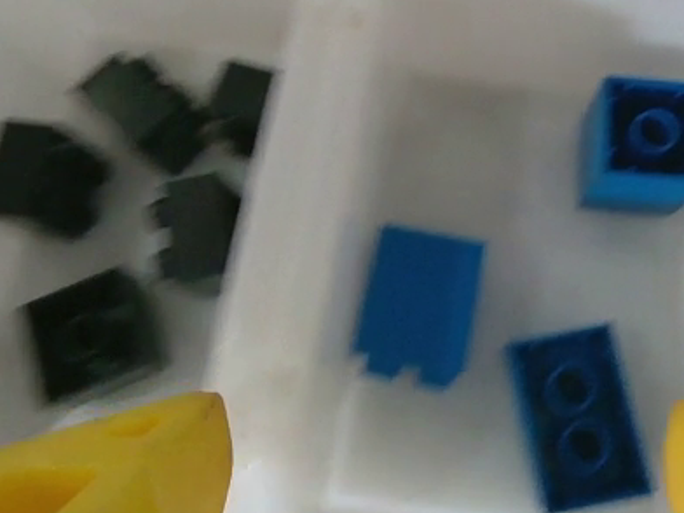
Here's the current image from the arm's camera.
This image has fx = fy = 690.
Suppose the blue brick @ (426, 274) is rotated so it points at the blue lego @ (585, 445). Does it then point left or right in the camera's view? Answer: Right.
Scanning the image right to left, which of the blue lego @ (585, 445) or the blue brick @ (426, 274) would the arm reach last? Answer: The blue brick.
